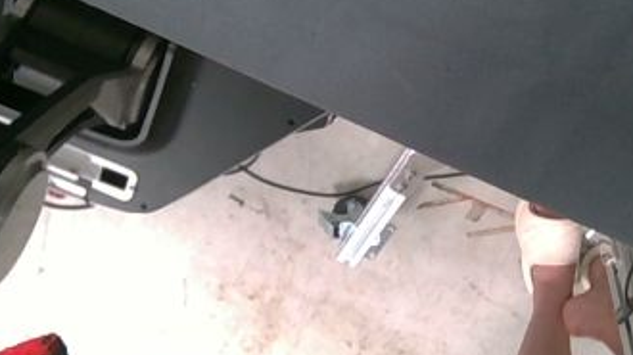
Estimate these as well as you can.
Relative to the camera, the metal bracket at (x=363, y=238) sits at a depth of 127.4 centimetres.
